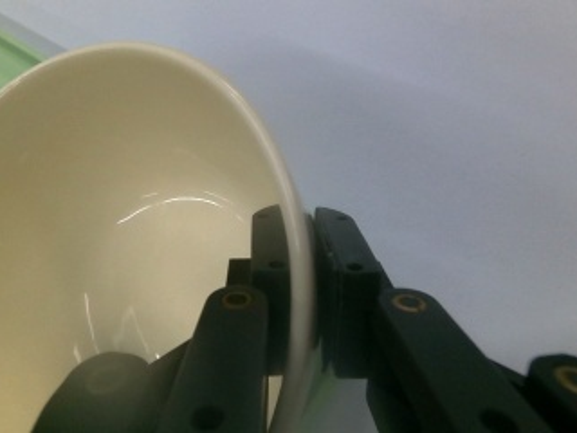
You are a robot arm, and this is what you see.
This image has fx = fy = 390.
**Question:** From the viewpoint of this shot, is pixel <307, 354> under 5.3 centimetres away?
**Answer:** no

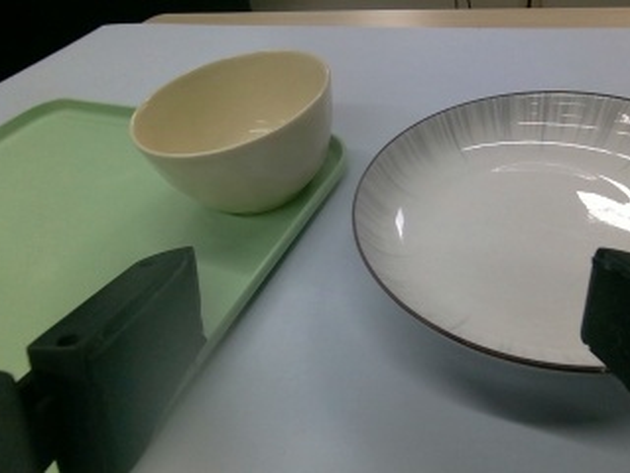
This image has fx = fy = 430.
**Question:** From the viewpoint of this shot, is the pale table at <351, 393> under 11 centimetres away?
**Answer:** no

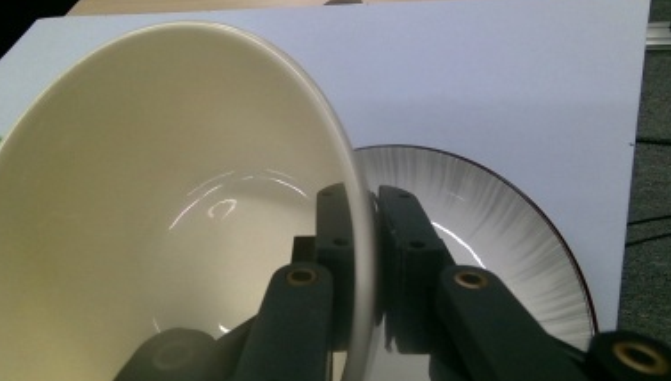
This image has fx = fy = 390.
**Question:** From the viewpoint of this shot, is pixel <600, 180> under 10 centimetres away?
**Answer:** no

